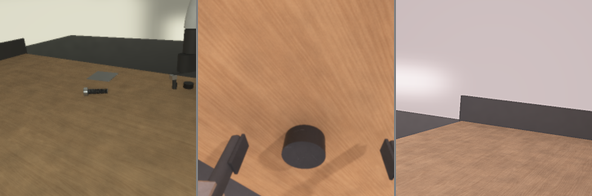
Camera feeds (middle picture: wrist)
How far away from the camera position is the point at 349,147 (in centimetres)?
14.0

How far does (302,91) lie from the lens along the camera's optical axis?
0.369 feet

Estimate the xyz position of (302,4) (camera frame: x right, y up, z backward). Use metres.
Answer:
(0.003, 0.047, -0.083)

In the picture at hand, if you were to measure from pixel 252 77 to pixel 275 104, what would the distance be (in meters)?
0.024

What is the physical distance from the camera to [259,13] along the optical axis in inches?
3.48

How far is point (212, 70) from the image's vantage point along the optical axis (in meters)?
0.111

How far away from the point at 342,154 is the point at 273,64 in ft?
0.331

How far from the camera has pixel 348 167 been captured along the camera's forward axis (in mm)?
157

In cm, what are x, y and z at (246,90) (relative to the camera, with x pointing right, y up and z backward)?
(-3.3, 0.5, -11.7)

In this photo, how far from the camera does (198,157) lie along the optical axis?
169mm

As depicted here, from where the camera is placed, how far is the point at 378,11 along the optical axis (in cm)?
8.0

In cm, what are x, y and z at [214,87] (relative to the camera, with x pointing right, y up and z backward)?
(-5.5, 0.7, -11.9)

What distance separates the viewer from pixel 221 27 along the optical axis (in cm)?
9.5

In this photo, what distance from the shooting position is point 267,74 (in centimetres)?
10.8
